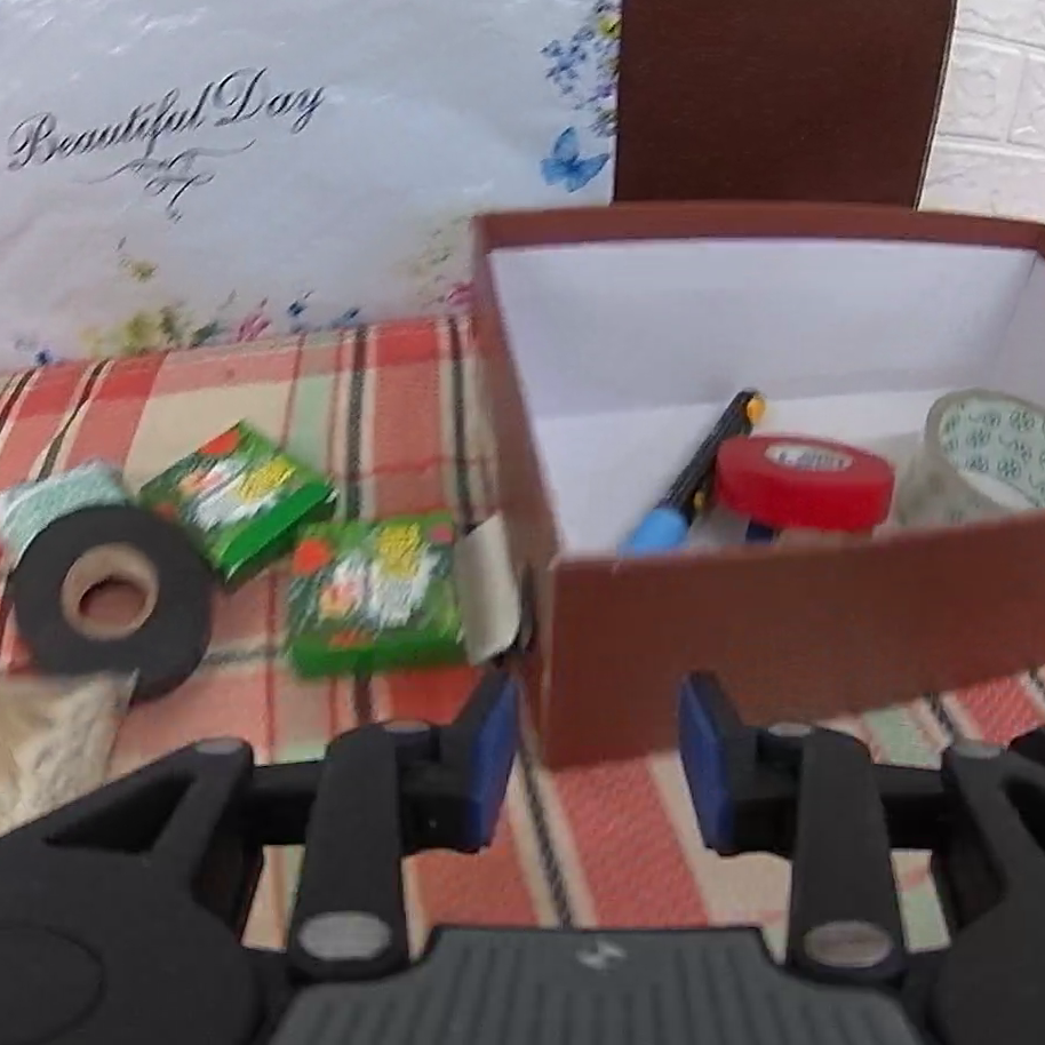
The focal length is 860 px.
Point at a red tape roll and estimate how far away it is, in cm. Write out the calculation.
Location: (784, 483)
Opposite edges: (715, 480), (893, 487)
Apparent size = sqrt((893 - 715)^2 + (487 - 480)^2) = 178 px
Real size: about 6.9 cm
Depth = focal length * real size / apparent size = 860 * 6.9 / 178 = 33.3 cm
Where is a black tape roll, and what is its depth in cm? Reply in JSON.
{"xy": [98, 544], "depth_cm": 27.2}
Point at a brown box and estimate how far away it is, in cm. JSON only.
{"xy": [619, 322], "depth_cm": 35.9}
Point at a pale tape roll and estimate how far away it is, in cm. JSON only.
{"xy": [994, 452], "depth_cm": 36.4}
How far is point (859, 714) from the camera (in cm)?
28.4
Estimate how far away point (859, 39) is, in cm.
42.0
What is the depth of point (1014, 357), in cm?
40.1
